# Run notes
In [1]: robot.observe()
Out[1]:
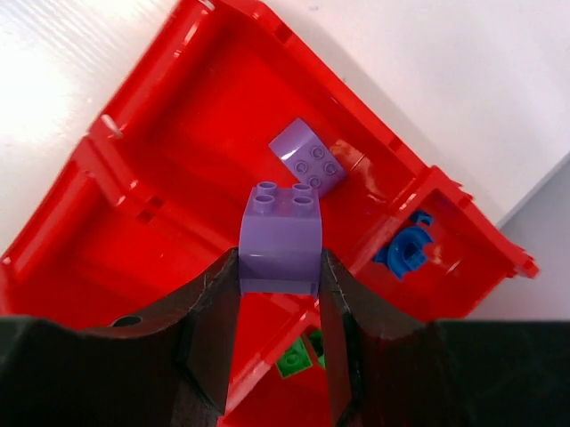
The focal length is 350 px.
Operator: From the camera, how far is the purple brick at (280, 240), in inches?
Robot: 5.5 inches
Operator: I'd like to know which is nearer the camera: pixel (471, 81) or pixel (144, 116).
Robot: Pixel (144, 116)
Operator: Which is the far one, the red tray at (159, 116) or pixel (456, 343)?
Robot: The red tray at (159, 116)
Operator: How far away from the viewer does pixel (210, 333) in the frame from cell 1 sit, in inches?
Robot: 3.6 inches
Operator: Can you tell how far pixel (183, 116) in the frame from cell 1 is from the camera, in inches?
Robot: 9.8 inches
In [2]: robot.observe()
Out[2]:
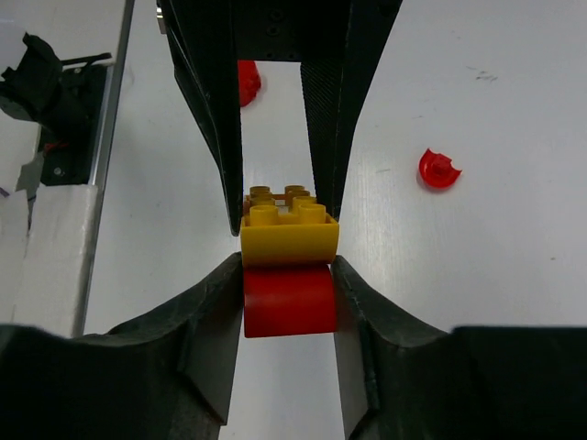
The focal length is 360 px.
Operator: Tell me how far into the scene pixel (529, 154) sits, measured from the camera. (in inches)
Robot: 16.8 inches
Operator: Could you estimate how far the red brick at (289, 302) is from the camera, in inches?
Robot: 4.7 inches
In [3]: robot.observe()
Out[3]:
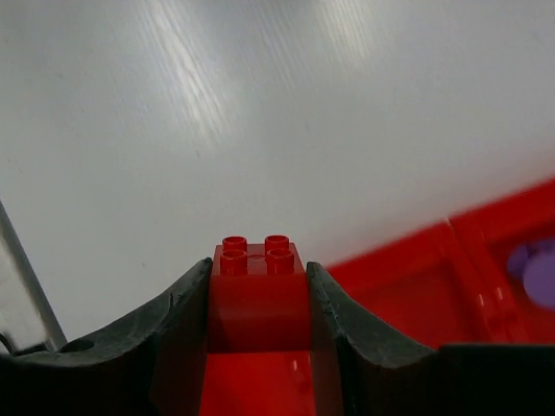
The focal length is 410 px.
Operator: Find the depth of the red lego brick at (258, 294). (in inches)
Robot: 5.1 inches
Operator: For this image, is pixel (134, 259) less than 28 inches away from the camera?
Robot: Yes
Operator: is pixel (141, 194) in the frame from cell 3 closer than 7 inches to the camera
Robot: No
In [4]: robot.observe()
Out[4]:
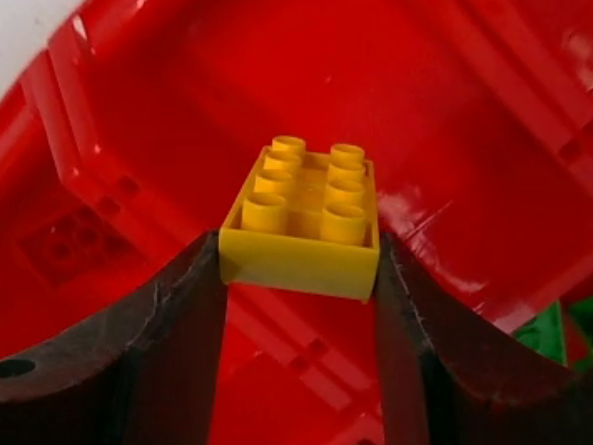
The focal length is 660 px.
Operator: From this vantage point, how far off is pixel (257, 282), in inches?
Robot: 5.4 inches
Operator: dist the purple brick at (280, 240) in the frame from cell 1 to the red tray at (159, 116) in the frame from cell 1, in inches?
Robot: 5.9 inches
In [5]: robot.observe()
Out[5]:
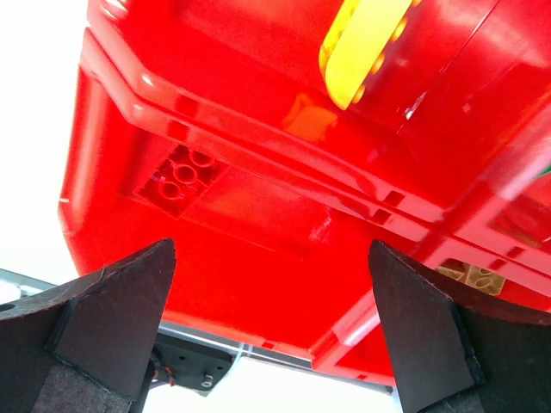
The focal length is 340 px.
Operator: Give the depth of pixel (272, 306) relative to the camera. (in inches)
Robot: 8.5 inches
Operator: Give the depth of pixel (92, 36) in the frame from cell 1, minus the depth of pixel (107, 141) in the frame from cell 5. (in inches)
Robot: 2.3 inches
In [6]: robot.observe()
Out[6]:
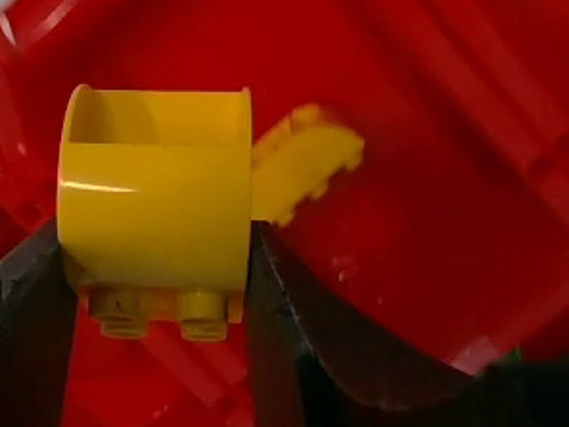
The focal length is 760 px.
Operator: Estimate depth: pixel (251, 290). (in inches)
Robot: 4.7 inches
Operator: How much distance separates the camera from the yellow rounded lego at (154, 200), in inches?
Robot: 4.9 inches
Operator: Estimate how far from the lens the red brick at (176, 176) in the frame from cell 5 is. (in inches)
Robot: 7.7 inches
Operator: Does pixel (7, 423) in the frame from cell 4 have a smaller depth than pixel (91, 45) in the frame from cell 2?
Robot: Yes
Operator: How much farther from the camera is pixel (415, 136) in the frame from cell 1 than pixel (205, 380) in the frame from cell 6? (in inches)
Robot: 1.9 inches
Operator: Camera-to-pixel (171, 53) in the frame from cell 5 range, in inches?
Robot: 5.1 inches
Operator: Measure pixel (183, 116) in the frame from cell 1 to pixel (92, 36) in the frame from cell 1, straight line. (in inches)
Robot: 2.9 inches
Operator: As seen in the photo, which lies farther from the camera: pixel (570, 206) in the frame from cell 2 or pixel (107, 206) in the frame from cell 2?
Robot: Pixel (107, 206) in the frame from cell 2
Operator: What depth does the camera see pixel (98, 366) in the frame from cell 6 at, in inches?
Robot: 12.9 inches
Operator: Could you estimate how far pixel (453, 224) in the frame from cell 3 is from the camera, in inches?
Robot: 10.8 inches
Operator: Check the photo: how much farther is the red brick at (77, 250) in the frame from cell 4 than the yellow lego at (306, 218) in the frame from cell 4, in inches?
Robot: 6.4 inches
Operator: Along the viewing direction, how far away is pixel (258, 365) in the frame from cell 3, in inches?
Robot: 13.6 inches
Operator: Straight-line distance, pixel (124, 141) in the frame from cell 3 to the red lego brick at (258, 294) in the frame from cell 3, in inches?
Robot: 10.1 inches
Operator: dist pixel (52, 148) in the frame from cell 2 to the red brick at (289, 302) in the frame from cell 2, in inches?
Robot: 21.6 inches
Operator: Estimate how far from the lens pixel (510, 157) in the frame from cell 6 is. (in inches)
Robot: 8.7 inches
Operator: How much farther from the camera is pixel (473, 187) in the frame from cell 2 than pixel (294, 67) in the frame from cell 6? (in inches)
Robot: 5.5 inches
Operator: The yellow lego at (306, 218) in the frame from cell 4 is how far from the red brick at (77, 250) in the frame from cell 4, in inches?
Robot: 7.6 inches
